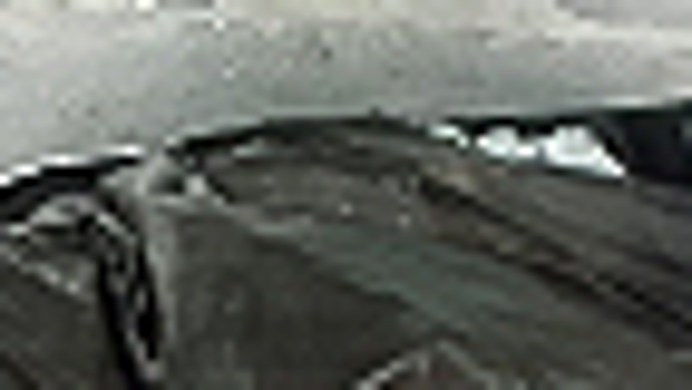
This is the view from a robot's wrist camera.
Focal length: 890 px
Operator: Distance of the surface at (x=34, y=34) from the lens, in centimetres? A rough figure will do. Digits only.
Robot: 71
Operator: Quick one: depth of the surface at (x=414, y=24), in centimetres? A rough figure will do. Digits only.
Robot: 82
Operator: Please report the distance between the lens and the dark trash bag seen at (x=453, y=385). (Unit: centimetres) A rough figure will do. Digits only.
Robot: 13
Operator: Which is further off, the surface at (x=336, y=63) or the surface at (x=82, y=287)?
Robot: surface at (x=336, y=63)
Operator: When you look at this picture and think about how far things are from the camera, which would you say is nearer, the surface at (x=34, y=73) or the surface at (x=92, y=297)?
Robot: surface at (x=92, y=297)
